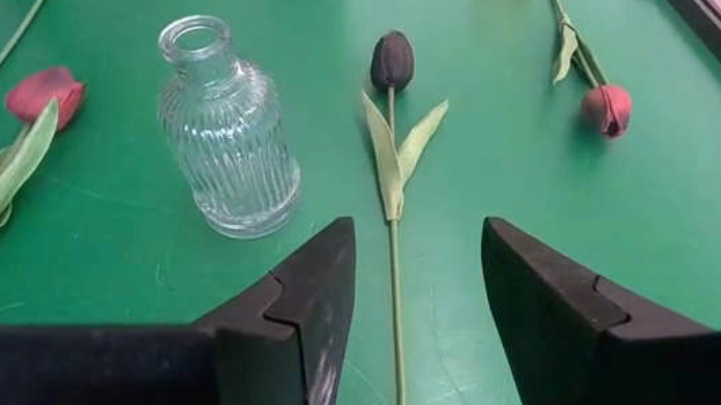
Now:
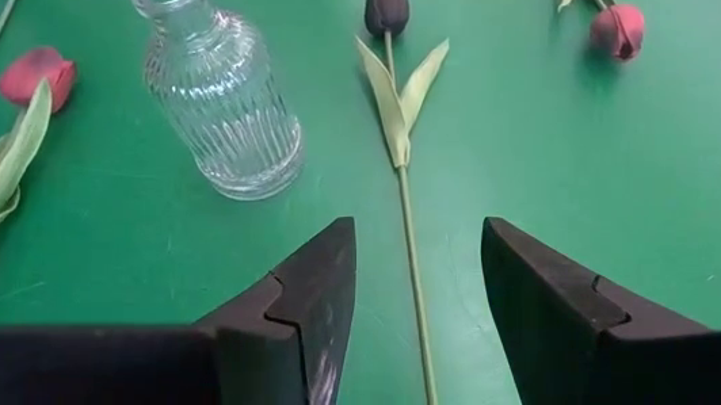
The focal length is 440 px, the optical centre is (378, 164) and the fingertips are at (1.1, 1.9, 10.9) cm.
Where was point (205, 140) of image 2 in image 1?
[207, 178]
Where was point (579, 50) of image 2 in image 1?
[569, 122]
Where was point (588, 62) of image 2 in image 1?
[577, 135]
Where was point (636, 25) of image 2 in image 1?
[624, 106]
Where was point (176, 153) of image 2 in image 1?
[175, 184]
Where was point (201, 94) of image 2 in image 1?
[211, 135]
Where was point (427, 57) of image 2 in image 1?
[426, 116]
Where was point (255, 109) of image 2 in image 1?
[260, 153]
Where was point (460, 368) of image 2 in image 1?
out of view
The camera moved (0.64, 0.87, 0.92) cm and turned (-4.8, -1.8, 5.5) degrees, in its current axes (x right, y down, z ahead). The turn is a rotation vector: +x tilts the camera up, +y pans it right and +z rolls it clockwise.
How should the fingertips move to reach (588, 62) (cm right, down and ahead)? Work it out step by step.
Same point in image 1: (577, 135)
Lens distortion: small
Without the rotation = (577, 135) rotated by (4.8, 1.8, -5.5) degrees = (591, 77)
Disparity in y = 77 − 62 = 15 px
Pixels from centre = 77 − 164 = -87 px
Depth = (focal length × move down − pixels from centre × move ahead) / disparity = (440 × 0.87 − (-87) × 0.92) / 15 = (382.8 − (-80.04)) / 15 = 462.84 / 15 = 30.9 cm
Right of the camera ≈ 14.9 cm
Down from the camera ≈ -7.2 cm
Offset = (right, down, depth) − fingertips = (14.9, -7.2, 30.9) − (1.1, 1.9, 10.9) = (13.8, -9.1, 20.0) cm
Would the fingertips close on that exact spot? no
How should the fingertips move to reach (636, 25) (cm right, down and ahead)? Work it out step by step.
Same point in image 1: (624, 106)
Lens distortion: small, but there's too little parallax to triangulate reliably
Depth ≈ 28.4 cm
Right of the camera ≈ 16.8 cm
Down from the camera ≈ -9.1 cm
Offset = (right, down, depth) − fingertips = (16.8, -9.1, 28.4) − (1.1, 1.9, 10.9) = (15.7, -11.0, 17.5) cm
Would the fingertips close on that exact spot? no
